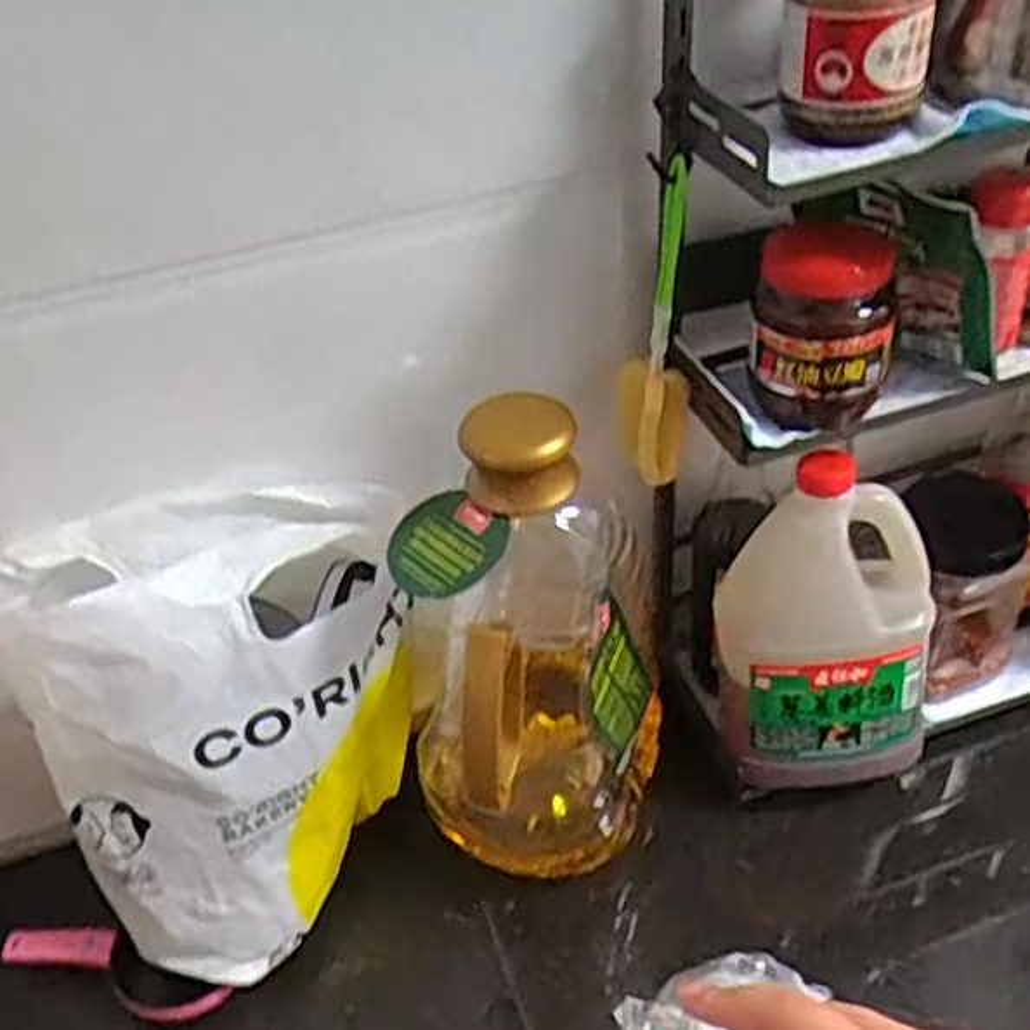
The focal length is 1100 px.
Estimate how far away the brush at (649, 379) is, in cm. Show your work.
Opposite edges: (671, 157), (671, 483)
Physical size across the line of sight ≈ 20.0 cm
Apparent size = 483 - 157 = 326 px
Depth = focal length * physical size / apparent size = 1100 * 20.0 / 326 = 67.5 cm
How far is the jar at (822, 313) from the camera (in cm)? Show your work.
Opposite edges: (822, 221), (823, 431)
Physical size across the line of sight ≈ 12.5 cm
Apparent size = sqrt((823 - 822)^2 + (431 - 221)^2) = 210 px
Depth = focal length * physical size / apparent size = 1100 * 12.5 / 210 = 65.5 cm
